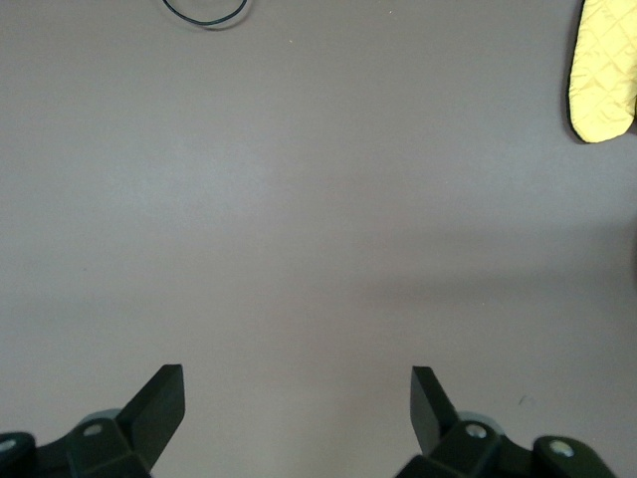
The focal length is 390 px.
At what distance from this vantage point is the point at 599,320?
619 millimetres

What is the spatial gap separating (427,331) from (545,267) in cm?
21.4

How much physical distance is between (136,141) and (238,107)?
170 millimetres

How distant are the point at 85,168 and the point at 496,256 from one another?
2.193 ft

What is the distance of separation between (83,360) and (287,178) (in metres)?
0.459

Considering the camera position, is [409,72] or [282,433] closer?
[409,72]

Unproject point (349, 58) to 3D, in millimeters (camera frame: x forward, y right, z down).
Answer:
(584, 43, -281)

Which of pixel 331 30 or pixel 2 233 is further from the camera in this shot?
pixel 2 233

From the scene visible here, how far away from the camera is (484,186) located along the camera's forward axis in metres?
0.600

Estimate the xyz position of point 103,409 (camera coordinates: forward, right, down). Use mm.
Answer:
(650, -372, 283)

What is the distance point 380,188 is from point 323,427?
0.407 metres

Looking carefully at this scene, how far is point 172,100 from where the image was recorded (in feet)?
1.951

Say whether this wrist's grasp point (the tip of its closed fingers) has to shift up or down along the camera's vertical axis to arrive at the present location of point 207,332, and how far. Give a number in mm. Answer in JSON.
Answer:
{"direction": "down", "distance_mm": 84}

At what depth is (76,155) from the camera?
0.606 meters

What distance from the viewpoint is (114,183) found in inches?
24.01

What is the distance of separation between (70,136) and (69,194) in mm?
91

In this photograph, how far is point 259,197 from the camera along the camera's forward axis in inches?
23.93

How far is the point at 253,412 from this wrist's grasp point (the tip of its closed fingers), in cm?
54.1

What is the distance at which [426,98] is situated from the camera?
588 mm

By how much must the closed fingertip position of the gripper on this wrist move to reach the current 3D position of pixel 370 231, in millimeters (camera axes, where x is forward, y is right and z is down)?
(446, 88, -81)

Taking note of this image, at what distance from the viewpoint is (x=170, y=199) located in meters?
0.611

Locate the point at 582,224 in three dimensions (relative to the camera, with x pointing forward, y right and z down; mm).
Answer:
(604, 412, -30)

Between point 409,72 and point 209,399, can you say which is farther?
point 209,399

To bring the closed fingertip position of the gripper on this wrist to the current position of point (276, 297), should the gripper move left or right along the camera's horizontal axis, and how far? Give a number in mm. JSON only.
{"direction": "left", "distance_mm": 63}

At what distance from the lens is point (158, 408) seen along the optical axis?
13.0 centimetres
